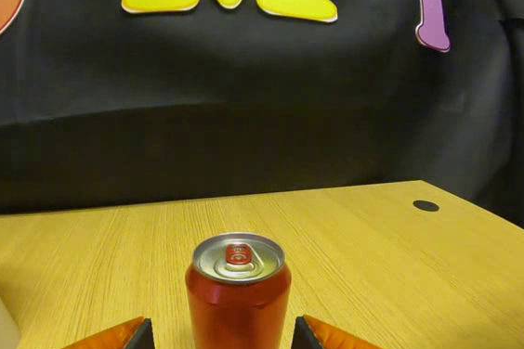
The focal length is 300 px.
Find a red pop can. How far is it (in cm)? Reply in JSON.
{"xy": [240, 276], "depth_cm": 14.5}
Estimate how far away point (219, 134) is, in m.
0.45
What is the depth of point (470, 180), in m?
0.63
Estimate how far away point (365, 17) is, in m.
0.39
